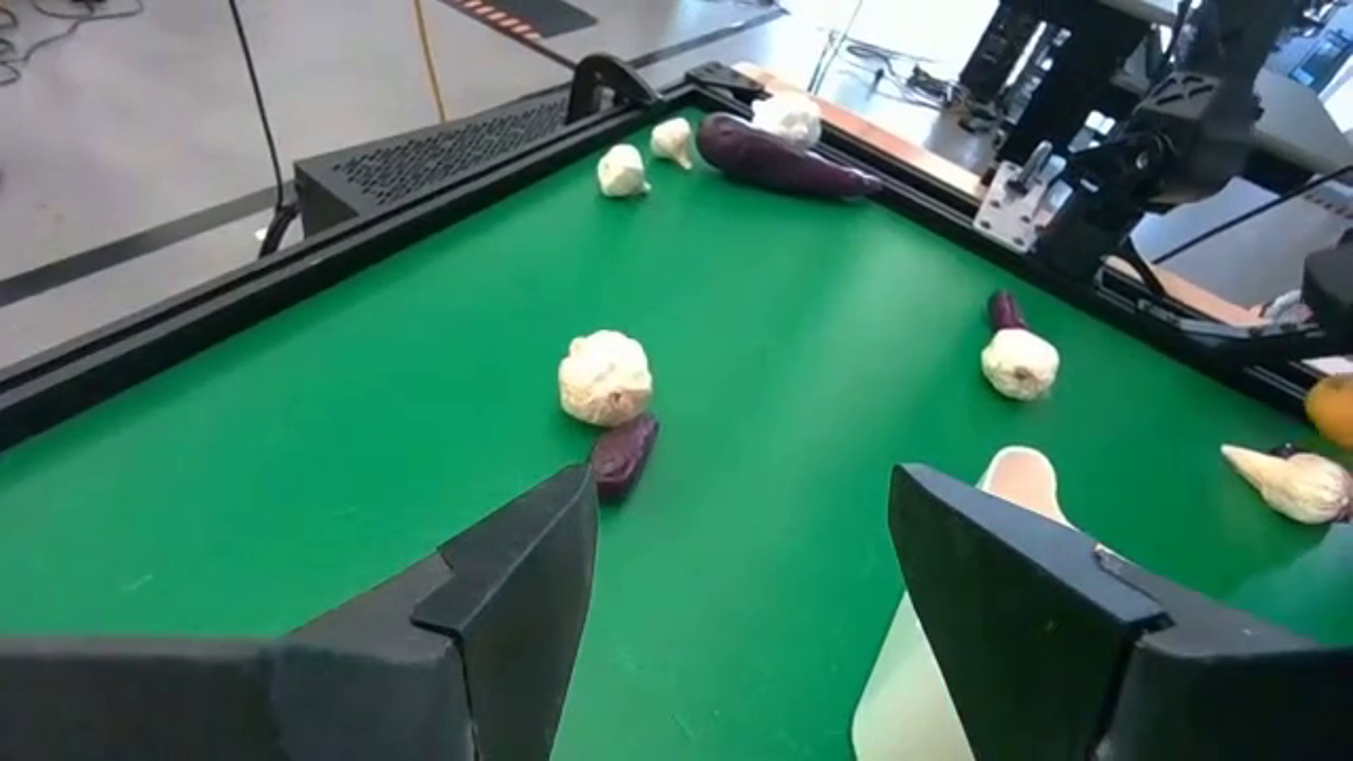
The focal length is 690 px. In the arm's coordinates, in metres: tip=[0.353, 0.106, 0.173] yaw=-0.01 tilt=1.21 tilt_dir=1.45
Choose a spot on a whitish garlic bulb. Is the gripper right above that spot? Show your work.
Whitish garlic bulb: pixel (603, 368)
Going straight down, the gripper lands: below the image
Error right in the image ≈ -0.013 m
Error up in the image ≈ 0.178 m
Image right, in the arm's axes = (cos(yaw), sin(yaw)) = (cos(-0.01), sin(-0.01)) = (1.000, -0.010)
Image up, in the arm's axes = (-sin(yaw), cos(yaw)) = (0.010, 1.000)
Move = error right * image right + error up * image up = -0.013 * (1.000, -0.010) + 0.178 * (0.010, 1.000) = (-0.011, 0.178) m
Goal = tip + move = (0.353, 0.106) + (-0.011, 0.178) = (0.342, 0.284) m
Length of the move = sqrt((-0.011)^2 + 0.178^2) = 0.178 m
Lined up (within 0.02 m)? 0.178 >= 0.02, so no
